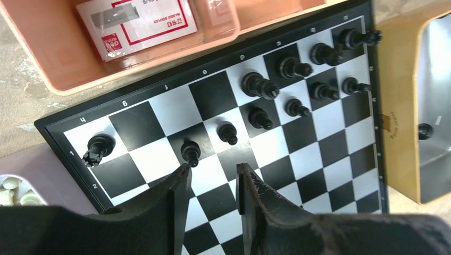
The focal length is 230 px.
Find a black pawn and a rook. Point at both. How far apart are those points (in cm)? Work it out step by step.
Black pawn: at (190, 151), depth ~ 18.8 cm
Rook: at (100, 146), depth ~ 16.1 cm
Gap across the image ~ 6.0 cm
Depth gap = 18.8 - 16.1 = 2.7 cm
Total distance = sqrt(gap across the image**2 + depth gap**2) = sqrt(6.0**2 + 2.7**2) = 6.6 cm
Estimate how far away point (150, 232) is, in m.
0.066
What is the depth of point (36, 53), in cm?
8.8
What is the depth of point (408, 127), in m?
0.208
